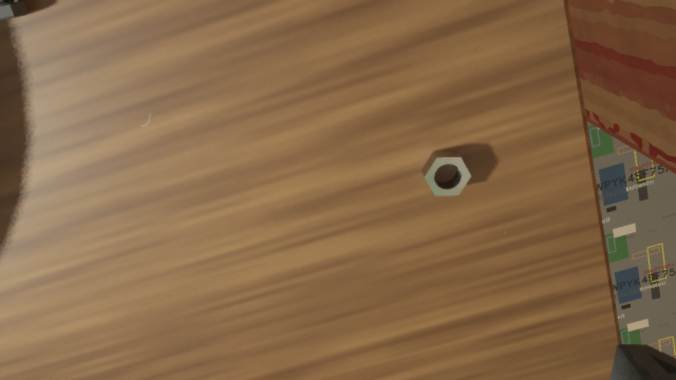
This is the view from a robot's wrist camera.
The z-distance from the camera to the nut at (453, 183) is 0.185 m.
The spot at (97, 248) appears at a camera distance of 0.195 m.
Straight-line distance, the nut at (453, 183) to the spot at (423, 82): 0.034 m.
From where the picture was taken, the spot at (126, 284) is about 0.200 m away.
Between the spot at (225, 295) and the spot at (276, 26), the one lying at greater depth is the spot at (225, 295).
The distance from the spot at (126, 284) to the spot at (225, 295) is 0.034 m.
The camera is separated from the spot at (423, 82) by 0.177 m.
